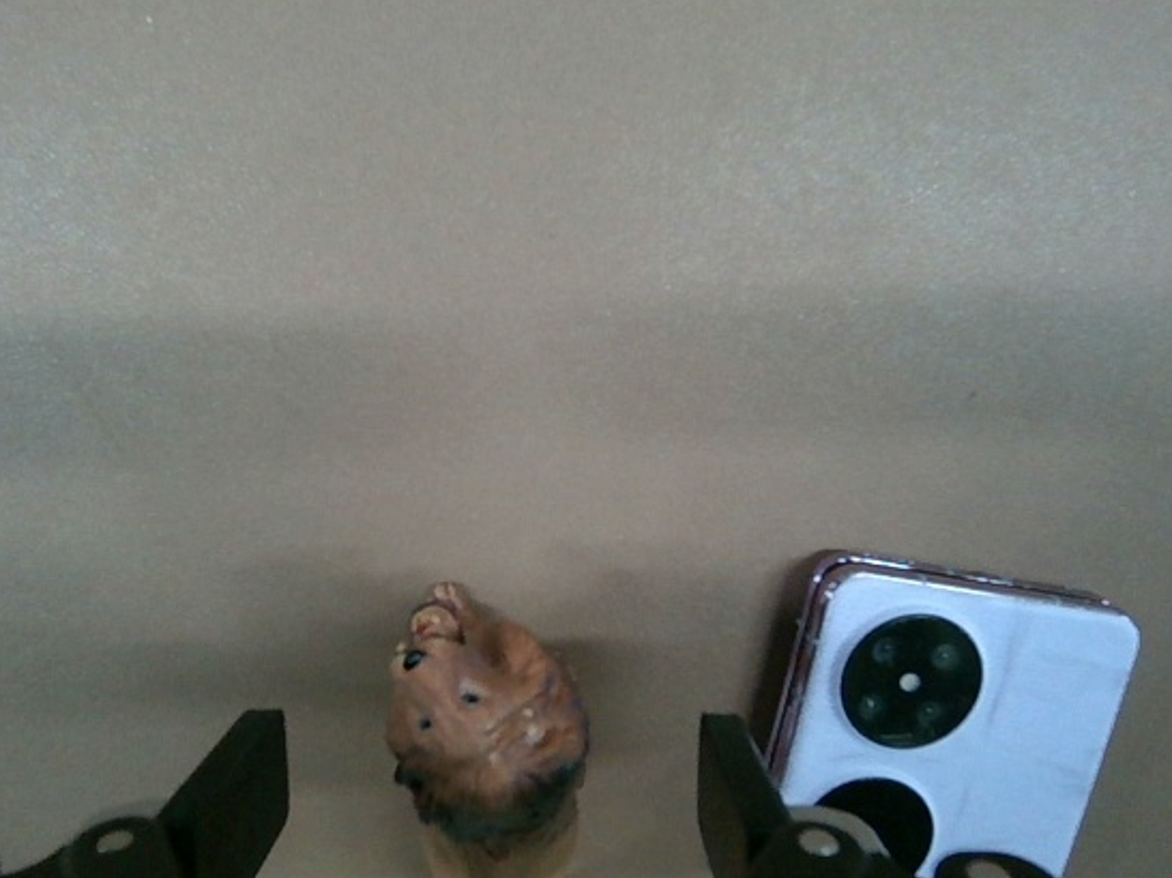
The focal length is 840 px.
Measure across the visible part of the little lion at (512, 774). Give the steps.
Actual size ≈ 3.1 cm
Edge pixels: (396, 774), (584, 774)
Size in the image = 584 - 396 = 188 px
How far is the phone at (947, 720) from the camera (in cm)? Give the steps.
Actual size ≈ 7.5 cm
Edge pixels: (783, 681), (1102, 758)
Size in the image = sqrt((1102 - 783)^2 + (758 - 681)^2) = 328 px
Distance from the camera = focal length * actual size / size in the image = 840 * 7.5 / 328 = 19.2 cm
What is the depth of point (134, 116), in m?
0.170
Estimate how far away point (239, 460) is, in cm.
18.5
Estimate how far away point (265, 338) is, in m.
0.180
